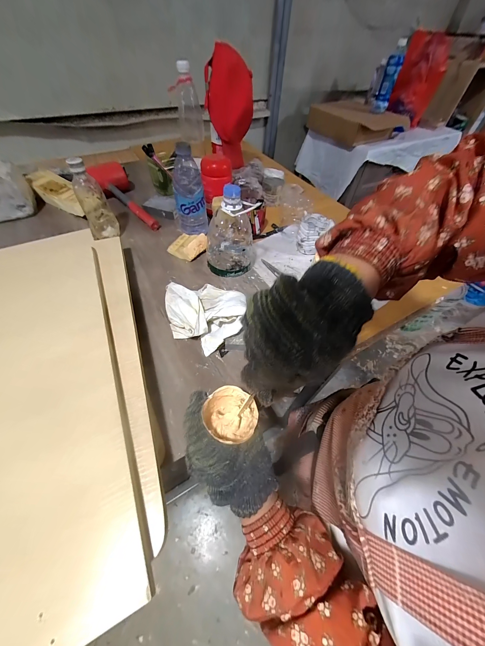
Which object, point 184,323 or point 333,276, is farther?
point 184,323

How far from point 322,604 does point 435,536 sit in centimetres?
12.7

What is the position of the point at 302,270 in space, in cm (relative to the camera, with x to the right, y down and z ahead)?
(14.5, -12.7, 54.7)

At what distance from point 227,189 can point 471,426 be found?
42.9 centimetres

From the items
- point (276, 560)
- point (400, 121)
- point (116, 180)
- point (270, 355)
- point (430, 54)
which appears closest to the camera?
point (270, 355)

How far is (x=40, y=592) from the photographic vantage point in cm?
19.1

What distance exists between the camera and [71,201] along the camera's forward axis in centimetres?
58.8

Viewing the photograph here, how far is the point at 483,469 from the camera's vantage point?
12.6cm

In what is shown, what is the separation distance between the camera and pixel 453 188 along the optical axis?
0.568 feet

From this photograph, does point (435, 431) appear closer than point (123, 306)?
Yes

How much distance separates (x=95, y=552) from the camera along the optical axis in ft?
0.684

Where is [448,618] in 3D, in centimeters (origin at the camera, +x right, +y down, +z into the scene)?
(10.3, 14.7, 11.3)

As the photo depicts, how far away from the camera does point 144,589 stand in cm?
19.1

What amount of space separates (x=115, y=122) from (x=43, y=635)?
1273mm

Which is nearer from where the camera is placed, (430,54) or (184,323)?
(184,323)

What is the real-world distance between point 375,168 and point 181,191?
1.093 m

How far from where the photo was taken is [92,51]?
2.261ft

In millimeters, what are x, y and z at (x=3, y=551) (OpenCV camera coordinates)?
(-217, 208, 205)

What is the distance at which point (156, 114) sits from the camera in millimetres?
903

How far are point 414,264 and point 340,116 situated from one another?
1217 millimetres

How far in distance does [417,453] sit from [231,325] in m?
0.278

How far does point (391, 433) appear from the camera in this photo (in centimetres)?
18.7

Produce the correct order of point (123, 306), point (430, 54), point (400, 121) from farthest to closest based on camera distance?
point (400, 121) > point (430, 54) > point (123, 306)
